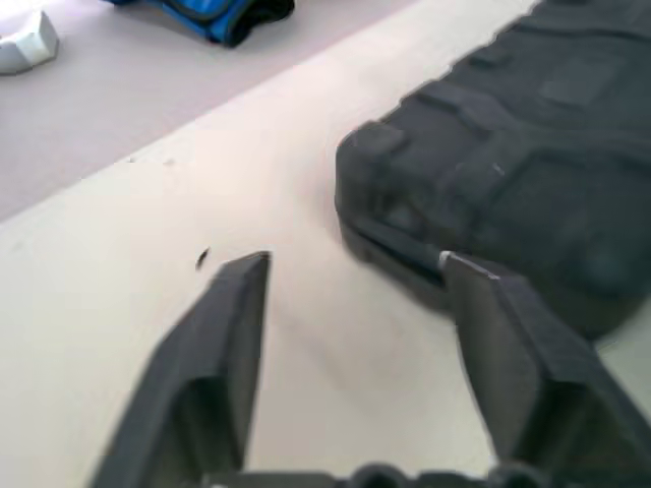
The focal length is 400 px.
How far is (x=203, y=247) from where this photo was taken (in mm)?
214

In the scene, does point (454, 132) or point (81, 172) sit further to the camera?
point (81, 172)

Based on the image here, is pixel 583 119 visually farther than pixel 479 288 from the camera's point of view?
Yes

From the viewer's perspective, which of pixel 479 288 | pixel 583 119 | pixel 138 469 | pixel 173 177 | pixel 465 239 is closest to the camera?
pixel 138 469

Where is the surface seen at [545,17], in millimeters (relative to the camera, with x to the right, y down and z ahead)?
(137, -142, 246)

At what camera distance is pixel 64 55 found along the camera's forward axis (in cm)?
42.2

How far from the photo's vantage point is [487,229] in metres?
0.15

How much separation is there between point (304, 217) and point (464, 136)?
0.09m

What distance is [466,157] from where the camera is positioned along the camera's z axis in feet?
0.56

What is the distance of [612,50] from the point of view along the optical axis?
21.5cm

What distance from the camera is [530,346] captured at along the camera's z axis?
0.07 meters

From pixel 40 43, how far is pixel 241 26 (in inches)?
7.76

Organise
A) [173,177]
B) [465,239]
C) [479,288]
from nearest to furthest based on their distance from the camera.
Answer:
1. [479,288]
2. [465,239]
3. [173,177]

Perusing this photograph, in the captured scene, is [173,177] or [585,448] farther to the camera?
[173,177]

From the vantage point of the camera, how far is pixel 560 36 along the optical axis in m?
0.23

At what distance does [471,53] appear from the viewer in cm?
23.4

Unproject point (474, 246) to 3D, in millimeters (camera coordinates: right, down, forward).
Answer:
(58, 0, 155)

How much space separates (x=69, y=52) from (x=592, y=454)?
53.7 centimetres

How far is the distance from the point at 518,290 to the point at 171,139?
27.7cm

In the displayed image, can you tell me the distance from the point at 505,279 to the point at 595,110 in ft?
0.51

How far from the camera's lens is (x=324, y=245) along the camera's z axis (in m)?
0.21

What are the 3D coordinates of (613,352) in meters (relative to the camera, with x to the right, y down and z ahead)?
(0.119, 0.044, 0.164)

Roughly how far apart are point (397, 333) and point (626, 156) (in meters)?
0.12
